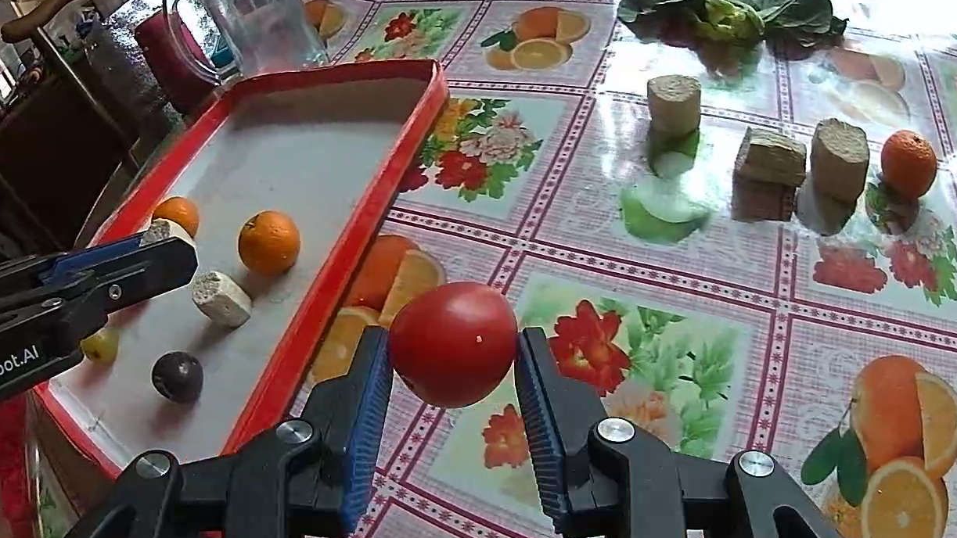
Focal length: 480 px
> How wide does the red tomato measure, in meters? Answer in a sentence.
Measured across, the red tomato comes to 0.032 m.
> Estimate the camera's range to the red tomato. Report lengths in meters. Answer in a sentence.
Looking through the camera, the red tomato is about 0.108 m away.
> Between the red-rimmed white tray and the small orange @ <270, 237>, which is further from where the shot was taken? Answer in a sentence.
Out of the small orange @ <270, 237> and the red-rimmed white tray, the one further from the camera is the red-rimmed white tray.
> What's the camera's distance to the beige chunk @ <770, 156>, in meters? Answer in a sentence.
In this image, the depth of the beige chunk @ <770, 156> is roughly 0.189 m.
